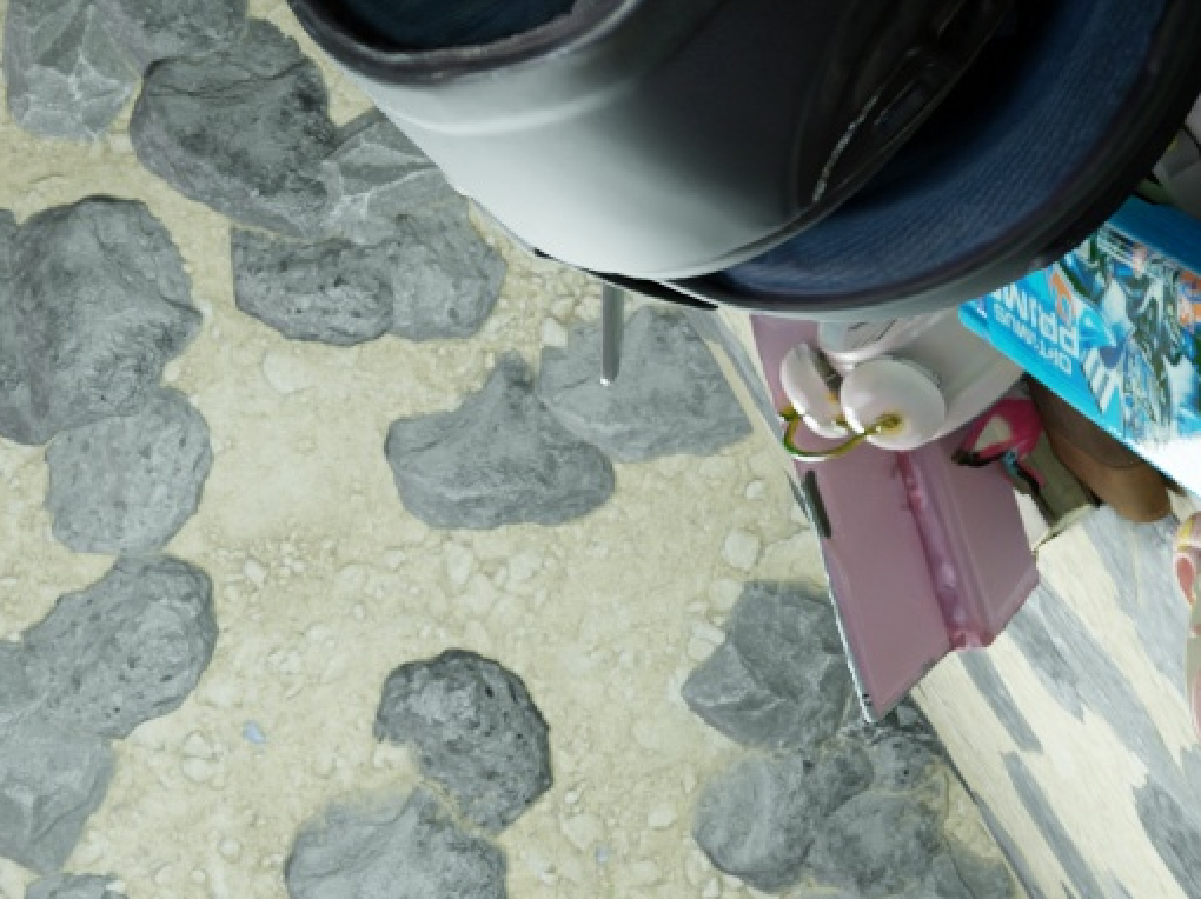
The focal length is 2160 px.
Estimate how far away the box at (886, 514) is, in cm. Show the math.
Edges: (754, 317), (881, 716)
Physical size ≈ 22.2 cm
Size in the image = √((881 - 754)² + (716 - 317)²) = 419 px
Distance = focal length × physical size / size in the image = 2160 × 22.2 / 419 = 114.4 cm
